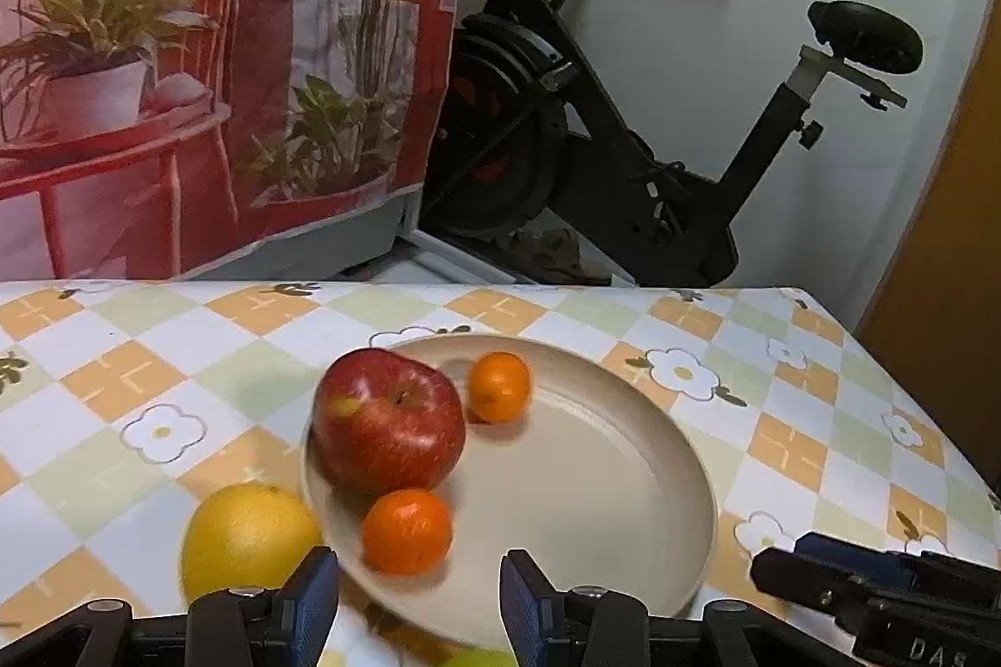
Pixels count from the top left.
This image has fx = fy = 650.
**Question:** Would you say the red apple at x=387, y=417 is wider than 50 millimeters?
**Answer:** Yes

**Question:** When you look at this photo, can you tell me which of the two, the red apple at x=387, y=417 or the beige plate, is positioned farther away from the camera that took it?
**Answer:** beige plate

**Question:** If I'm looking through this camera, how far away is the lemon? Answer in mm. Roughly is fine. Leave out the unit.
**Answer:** 210

